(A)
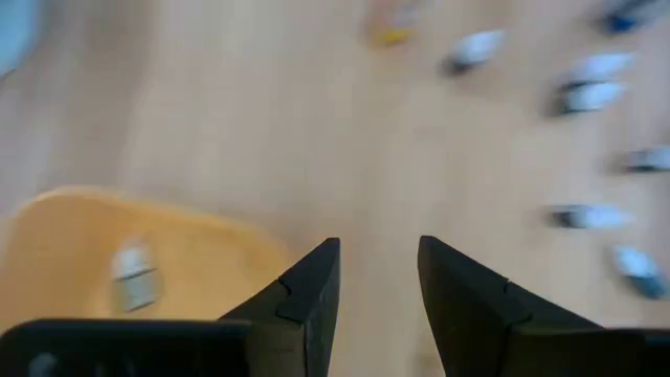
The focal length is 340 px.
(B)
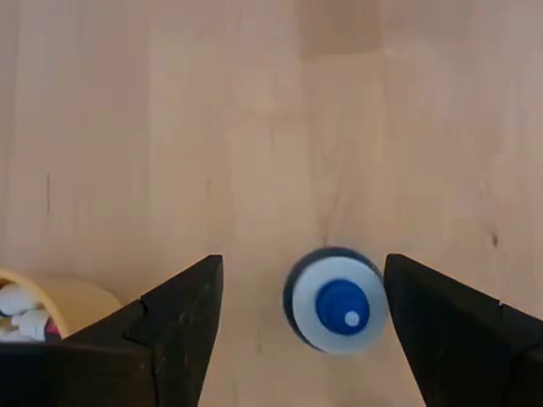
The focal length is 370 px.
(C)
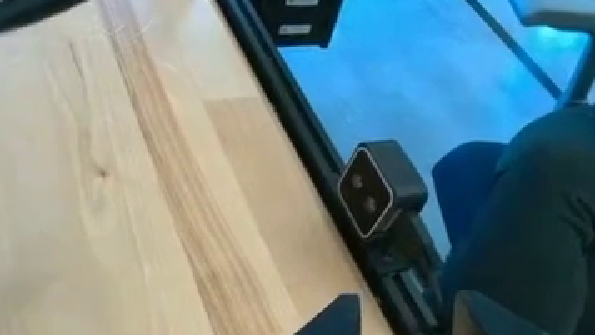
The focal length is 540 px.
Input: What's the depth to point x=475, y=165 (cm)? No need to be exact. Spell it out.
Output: eighty-two centimetres
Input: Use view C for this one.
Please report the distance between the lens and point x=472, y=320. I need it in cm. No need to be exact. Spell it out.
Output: nine centimetres
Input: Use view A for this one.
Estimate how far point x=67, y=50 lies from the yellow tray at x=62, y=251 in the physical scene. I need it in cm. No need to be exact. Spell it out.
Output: sixteen centimetres
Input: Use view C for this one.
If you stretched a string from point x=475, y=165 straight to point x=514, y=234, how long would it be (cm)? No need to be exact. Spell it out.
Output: twenty-two centimetres
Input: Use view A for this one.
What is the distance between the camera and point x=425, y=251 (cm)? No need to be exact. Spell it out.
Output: nine centimetres
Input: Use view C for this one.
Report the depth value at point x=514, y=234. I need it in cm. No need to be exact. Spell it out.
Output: sixty-one centimetres
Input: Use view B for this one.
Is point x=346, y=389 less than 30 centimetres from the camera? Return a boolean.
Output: true
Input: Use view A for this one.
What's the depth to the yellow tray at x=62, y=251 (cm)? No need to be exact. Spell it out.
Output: nineteen centimetres
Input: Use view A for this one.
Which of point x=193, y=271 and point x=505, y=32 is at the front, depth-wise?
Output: point x=193, y=271
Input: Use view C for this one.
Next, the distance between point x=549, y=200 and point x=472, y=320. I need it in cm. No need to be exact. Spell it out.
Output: fifty-eight centimetres
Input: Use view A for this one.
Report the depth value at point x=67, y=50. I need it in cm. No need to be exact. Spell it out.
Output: twenty-five centimetres
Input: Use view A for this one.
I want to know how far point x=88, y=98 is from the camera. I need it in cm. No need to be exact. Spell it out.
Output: twenty-five centimetres
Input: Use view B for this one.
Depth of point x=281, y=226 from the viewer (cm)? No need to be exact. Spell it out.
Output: twenty-one centimetres
